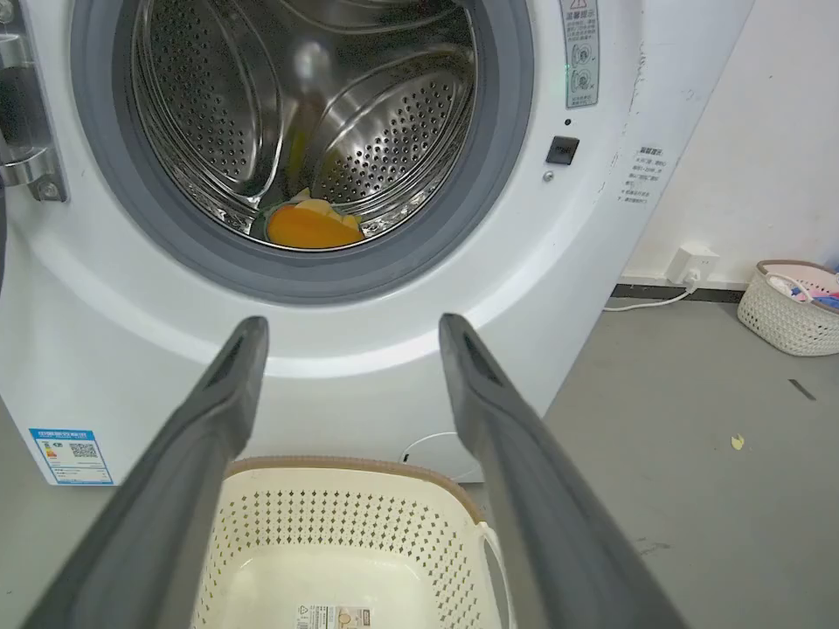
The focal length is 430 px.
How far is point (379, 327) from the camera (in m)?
0.439
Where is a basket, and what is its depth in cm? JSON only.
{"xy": [805, 328], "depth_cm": 97.9}
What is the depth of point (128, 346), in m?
0.404
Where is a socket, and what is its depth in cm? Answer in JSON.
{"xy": [696, 259], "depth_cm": 103.5}
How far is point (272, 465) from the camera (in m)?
0.452
